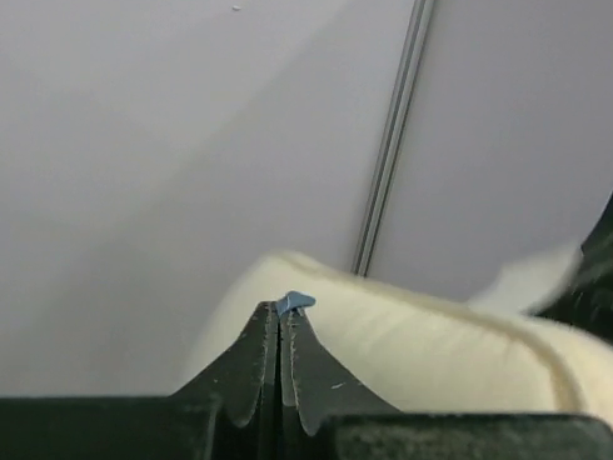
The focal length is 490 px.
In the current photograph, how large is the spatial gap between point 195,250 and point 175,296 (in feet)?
0.290

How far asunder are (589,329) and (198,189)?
0.616 metres

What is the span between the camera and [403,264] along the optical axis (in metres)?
1.021

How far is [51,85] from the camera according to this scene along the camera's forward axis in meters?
0.562

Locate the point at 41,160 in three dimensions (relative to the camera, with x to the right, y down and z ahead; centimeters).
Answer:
(-33.1, -8.7, 58.6)

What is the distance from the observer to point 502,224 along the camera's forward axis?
2.787ft

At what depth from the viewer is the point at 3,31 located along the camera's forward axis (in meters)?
0.512

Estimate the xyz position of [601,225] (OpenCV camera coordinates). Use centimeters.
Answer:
(14.4, -0.2, 24.5)

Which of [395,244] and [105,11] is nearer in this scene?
[105,11]

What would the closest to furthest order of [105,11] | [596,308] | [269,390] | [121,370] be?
[269,390], [596,308], [105,11], [121,370]

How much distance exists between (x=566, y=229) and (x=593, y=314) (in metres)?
0.609

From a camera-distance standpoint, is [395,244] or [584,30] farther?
[395,244]

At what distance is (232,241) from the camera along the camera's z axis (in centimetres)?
84.1

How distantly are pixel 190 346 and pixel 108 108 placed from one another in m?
0.455

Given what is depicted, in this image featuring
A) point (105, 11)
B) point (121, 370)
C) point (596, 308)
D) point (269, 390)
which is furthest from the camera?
point (121, 370)

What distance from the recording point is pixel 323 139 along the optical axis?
888 mm

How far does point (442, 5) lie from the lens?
85.5 centimetres

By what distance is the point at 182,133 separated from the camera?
698 millimetres

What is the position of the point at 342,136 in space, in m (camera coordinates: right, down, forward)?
(0.063, -0.172, 0.917)

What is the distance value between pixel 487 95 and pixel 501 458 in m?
0.878

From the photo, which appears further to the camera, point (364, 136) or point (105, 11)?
point (364, 136)

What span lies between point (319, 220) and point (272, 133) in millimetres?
231

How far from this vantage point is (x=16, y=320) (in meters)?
0.639
